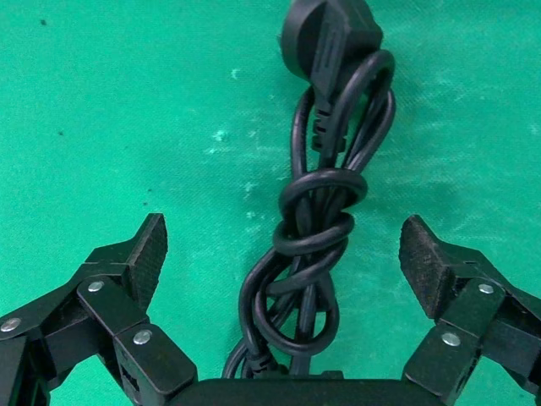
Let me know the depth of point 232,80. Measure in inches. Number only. 7.2
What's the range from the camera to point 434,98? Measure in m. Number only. 0.179
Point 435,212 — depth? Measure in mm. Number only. 188
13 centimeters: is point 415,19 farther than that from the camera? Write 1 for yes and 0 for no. 1
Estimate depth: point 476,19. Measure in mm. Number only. 171
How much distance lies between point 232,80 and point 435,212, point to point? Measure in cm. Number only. 12.2
